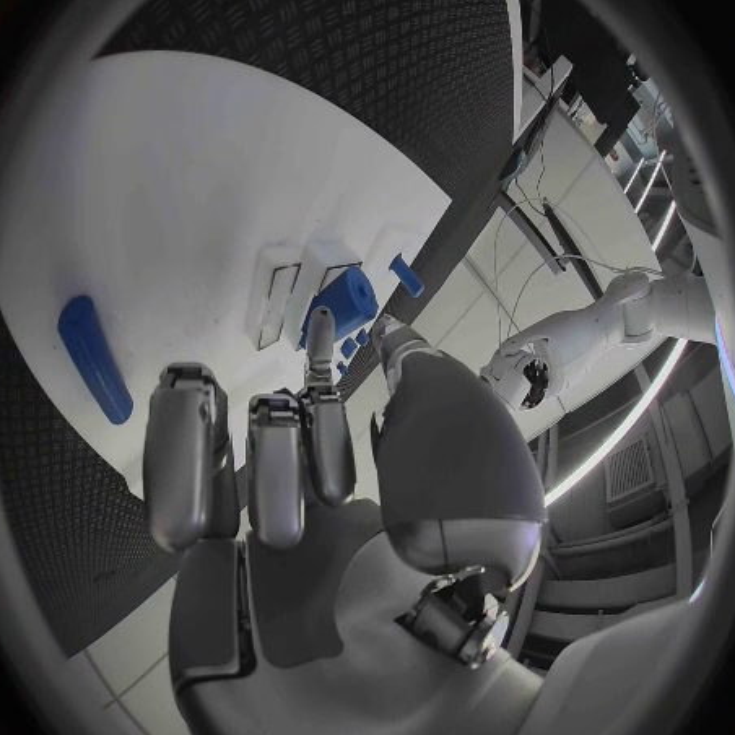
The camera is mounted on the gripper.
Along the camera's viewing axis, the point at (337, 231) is 136mm out.
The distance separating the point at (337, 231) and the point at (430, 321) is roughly 1428mm.
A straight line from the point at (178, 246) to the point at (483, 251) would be 1504mm long.
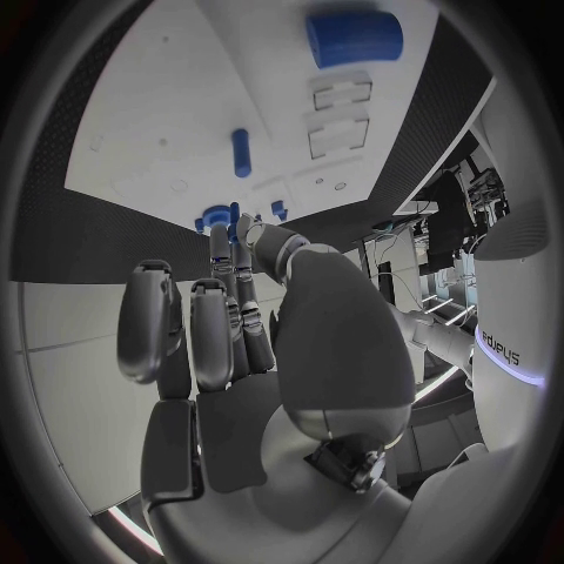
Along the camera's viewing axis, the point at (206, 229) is 316mm out.
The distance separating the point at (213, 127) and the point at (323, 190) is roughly 215mm.
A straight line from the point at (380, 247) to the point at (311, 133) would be 1290mm long.
